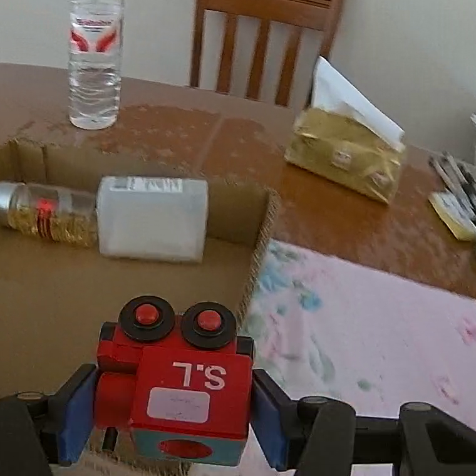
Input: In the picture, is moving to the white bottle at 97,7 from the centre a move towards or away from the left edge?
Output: towards
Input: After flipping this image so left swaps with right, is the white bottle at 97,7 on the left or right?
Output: right
